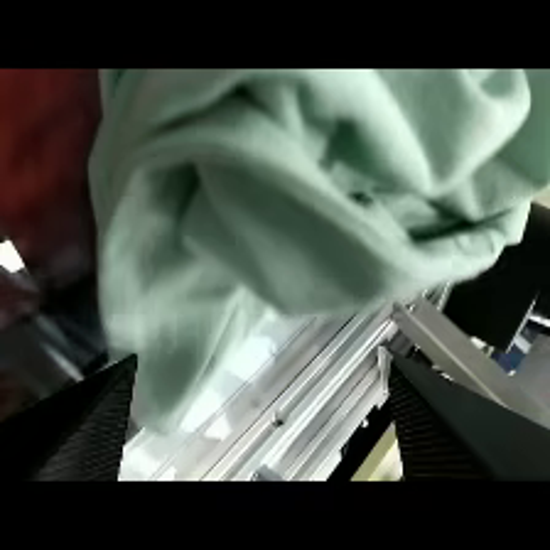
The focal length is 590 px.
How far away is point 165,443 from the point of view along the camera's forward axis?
26.1 centimetres

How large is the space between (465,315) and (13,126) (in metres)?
0.529

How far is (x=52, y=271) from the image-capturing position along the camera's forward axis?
156mm

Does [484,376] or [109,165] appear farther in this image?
[484,376]

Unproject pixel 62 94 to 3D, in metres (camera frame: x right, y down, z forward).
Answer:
(-0.043, -0.042, 0.130)

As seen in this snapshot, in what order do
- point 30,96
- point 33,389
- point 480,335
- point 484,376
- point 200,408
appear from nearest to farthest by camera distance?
point 30,96
point 33,389
point 200,408
point 484,376
point 480,335

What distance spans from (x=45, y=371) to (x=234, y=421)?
16.5 centimetres

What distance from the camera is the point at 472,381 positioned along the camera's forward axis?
39.2 cm

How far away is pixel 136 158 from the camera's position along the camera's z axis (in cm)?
13.8

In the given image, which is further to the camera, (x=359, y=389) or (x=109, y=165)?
(x=359, y=389)

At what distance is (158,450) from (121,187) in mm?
151

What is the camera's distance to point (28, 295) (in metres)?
0.154

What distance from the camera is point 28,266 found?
14.8cm

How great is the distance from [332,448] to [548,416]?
0.171m

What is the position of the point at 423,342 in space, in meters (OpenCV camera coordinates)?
(0.118, 0.041, 0.415)

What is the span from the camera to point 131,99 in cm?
13.6

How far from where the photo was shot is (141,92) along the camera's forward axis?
0.439 feet

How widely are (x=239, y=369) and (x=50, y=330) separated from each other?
0.437 ft

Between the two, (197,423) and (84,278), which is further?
(197,423)

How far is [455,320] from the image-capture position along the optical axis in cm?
59.2

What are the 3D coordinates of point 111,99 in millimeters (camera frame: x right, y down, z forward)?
(-34, -43, 138)

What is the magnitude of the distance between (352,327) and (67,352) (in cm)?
26.0

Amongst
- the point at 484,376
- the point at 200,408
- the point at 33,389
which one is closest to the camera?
the point at 33,389
